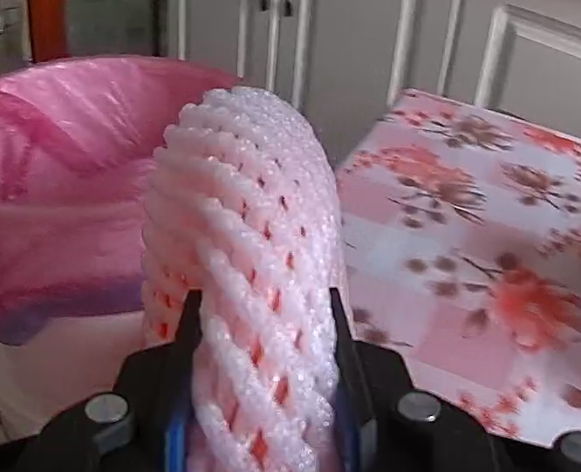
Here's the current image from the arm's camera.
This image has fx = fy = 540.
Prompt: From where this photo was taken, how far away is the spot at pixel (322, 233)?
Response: 11.8 cm

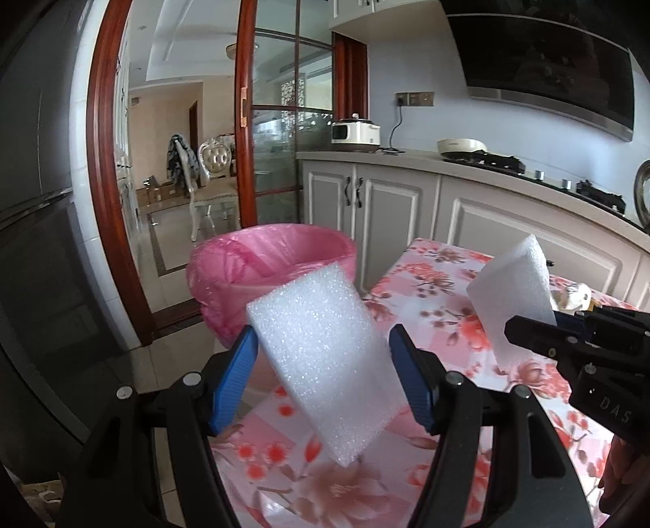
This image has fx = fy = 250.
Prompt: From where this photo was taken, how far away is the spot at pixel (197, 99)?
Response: 382.4 cm

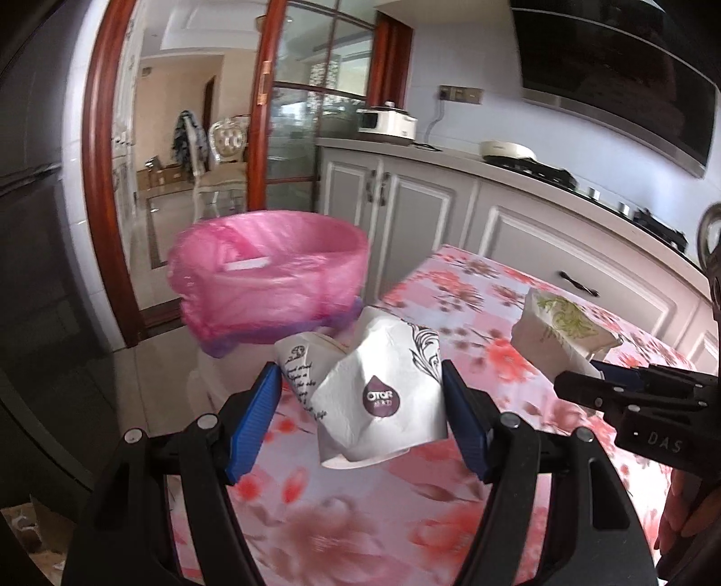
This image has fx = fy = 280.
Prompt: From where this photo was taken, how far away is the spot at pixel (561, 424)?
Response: 20.4 cm

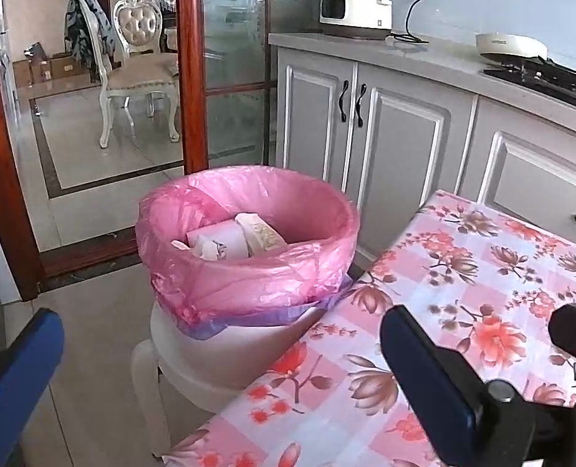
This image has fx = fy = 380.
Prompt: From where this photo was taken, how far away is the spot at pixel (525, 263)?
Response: 49.7 cm

